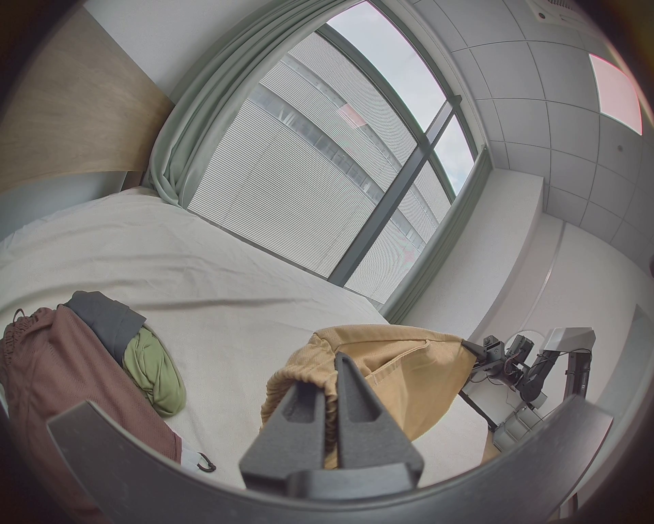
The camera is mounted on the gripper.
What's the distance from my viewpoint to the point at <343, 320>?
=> approximately 0.892 m
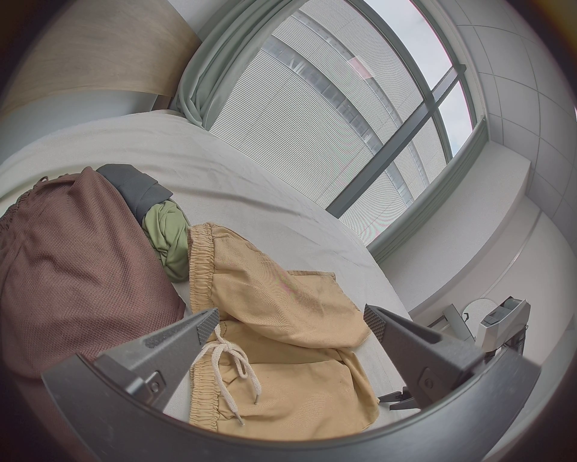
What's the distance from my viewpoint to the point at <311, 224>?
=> approximately 0.781 m
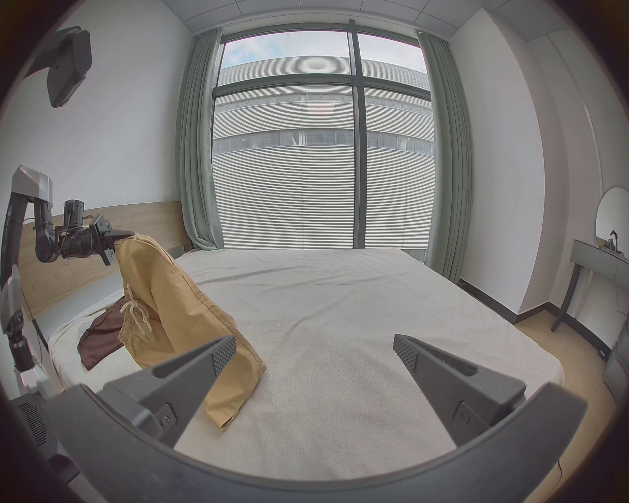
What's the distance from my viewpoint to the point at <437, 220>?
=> approximately 1.323 m
